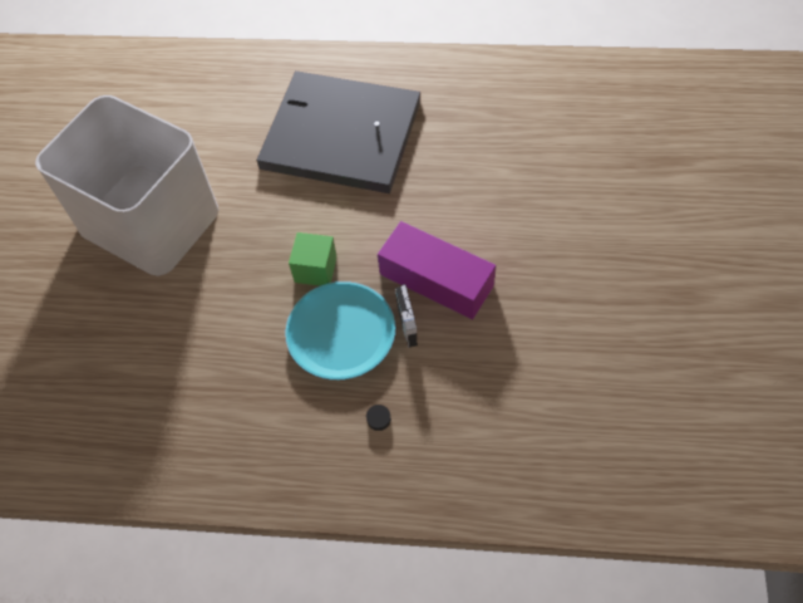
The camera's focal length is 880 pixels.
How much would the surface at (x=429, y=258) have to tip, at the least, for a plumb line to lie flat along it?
90°
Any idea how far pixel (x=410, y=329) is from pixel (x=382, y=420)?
5 inches
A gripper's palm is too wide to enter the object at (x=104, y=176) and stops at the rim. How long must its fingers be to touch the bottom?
6 inches
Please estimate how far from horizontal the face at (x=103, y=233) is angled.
90°
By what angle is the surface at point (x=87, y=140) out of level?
90°
